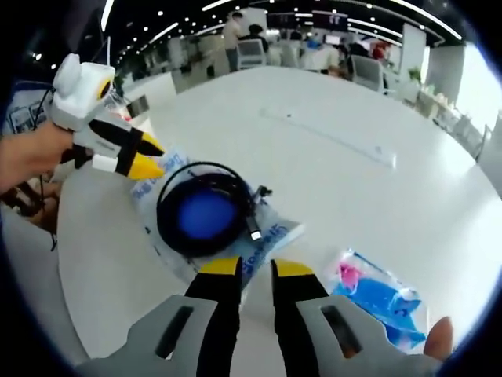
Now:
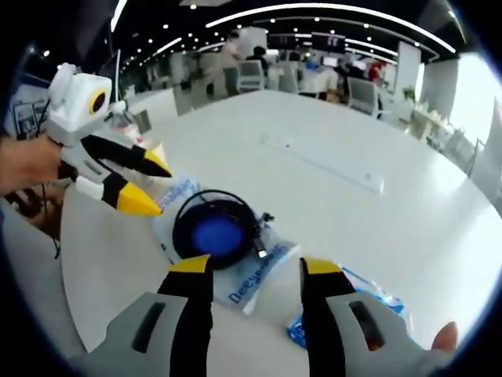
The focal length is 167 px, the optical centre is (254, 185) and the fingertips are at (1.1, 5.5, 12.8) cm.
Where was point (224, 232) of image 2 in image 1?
[214, 210]
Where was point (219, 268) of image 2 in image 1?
[208, 253]
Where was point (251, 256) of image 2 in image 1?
[243, 238]
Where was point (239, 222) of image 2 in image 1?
[231, 198]
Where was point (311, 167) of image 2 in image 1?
[315, 138]
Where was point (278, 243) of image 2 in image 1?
[277, 223]
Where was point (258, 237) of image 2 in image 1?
[251, 215]
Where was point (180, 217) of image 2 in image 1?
[165, 196]
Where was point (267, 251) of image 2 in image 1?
[262, 233]
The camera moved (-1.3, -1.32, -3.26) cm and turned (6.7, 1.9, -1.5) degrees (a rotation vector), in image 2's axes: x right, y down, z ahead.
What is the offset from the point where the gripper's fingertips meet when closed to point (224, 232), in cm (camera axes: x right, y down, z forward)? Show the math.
Match in image 1: (214, 210)
Lens distortion: small
Corrected for the turn = (214, 210) rotated by (-6.7, -1.9, 1.5) degrees = (206, 230)
Disparity in x = 206 − 224 = -18 px
Pixels from centre = 206 − 254 = -48 px
Depth = (focal length × move right − pixels from centre × move ahead) ÷ disparity = (167 × (-1.3) − (-48) × (-3.26)) ÷ (-18) = (-217.1 − 156.48) ÷ (-18) = -373.58 ÷ (-18) = 20.8 cm
Right of the camera ≈ -3.8 cm
Down from the camera ≈ 6.1 cm
From the fingertips = (right, down, depth) − fingertips = (-3.8, 6.1, 20.8) − (1.1, 5.5, 12.8) = (-4.9, 0.6, 8.0) cm
Between the fingers? no
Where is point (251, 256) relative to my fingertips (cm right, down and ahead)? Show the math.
Match in image 1: (243, 238)
Lens distortion: small
Corrected for the turn = (243, 238) rotated by (-6.7, -1.9, 1.5) degrees = (235, 260)
Disparity in x = 235 − 251 = -16 px
Pixels from centre = 235 − 254 = -19 px
Depth = (focal length × move right − pixels from centre × move ahead) ÷ disparity = (167 × (-1.3) − (-19) × (-3.26)) ÷ (-16) = (-217.1 − 61.94) ÷ (-16) = -279.04 ÷ (-16) = 17.4 cm
Right of the camera ≈ -0.3 cm
Down from the camera ≈ 7.9 cm
From the fingertips = (right, down, depth) − fingertips = (-0.3, 7.9, 17.4) − (1.1, 5.5, 12.8) = (-1.4, 2.4, 4.6) cm
Between the fingers? no
